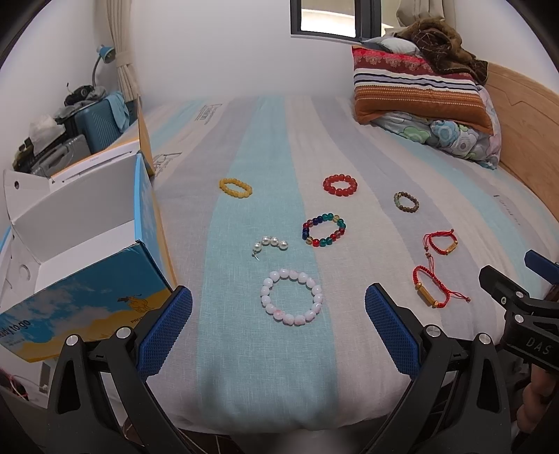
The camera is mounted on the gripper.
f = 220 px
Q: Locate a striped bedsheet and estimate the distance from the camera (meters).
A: (269,139), 0.624 m
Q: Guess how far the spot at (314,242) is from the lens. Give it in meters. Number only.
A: 0.293
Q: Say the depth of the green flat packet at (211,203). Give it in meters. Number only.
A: not in this picture
